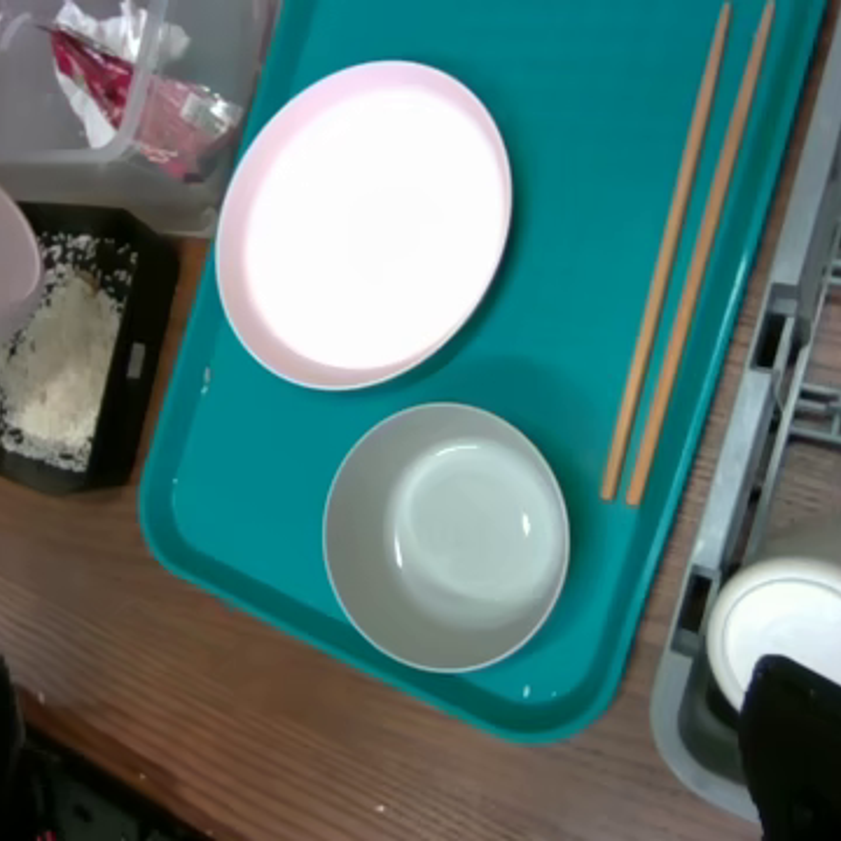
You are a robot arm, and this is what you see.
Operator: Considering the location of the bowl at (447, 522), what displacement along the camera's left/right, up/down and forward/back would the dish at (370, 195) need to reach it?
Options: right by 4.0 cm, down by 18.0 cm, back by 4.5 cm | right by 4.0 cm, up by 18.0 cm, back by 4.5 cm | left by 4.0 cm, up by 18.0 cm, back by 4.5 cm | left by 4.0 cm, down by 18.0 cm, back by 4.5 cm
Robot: right by 4.0 cm, down by 18.0 cm, back by 4.5 cm
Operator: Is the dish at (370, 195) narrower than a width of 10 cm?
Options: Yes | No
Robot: No
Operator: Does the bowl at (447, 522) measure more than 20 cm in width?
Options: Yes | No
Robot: No
